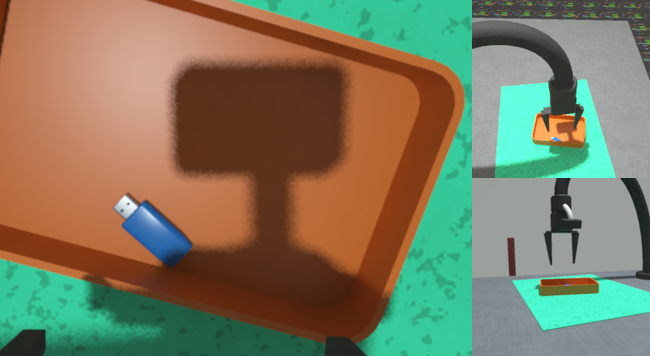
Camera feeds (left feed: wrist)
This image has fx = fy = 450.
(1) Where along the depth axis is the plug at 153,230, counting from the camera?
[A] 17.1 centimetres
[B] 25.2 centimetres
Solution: [A] 17.1 centimetres
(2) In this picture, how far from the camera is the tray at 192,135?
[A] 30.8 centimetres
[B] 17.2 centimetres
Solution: [B] 17.2 centimetres
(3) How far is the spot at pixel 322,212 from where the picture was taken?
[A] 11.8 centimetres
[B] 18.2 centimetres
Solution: [B] 18.2 centimetres
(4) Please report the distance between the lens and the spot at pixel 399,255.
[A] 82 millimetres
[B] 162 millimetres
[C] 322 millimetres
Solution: [B] 162 millimetres
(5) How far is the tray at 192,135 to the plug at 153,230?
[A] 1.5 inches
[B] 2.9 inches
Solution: [A] 1.5 inches
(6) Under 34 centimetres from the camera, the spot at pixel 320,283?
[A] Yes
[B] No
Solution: [A] Yes
